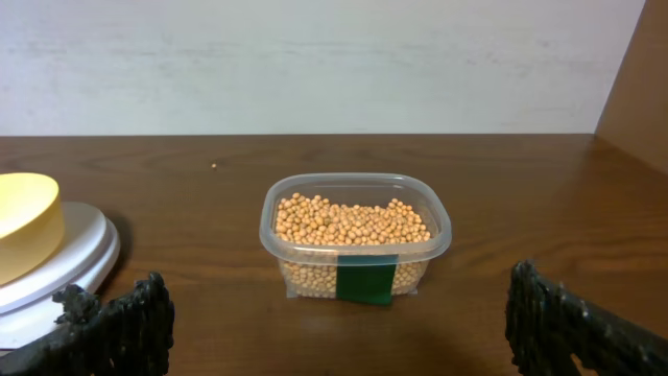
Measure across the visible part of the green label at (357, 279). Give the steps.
True size ≈ 4.6 cm
Edge pixels: (336, 279), (392, 279)
Size in pixels = 392 − 336 = 56 px
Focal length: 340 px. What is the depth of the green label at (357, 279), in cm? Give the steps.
Depth = focal length × true size / size in pixels = 340 × 4.6 / 56 = 27.9 cm
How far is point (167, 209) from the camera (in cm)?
41.6
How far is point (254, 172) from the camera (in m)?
0.500
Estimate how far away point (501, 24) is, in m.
0.546
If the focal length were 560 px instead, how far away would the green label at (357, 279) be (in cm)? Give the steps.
Depth = focal length × true size / size in pixels = 560 × 4.6 / 56 = 46.0 cm
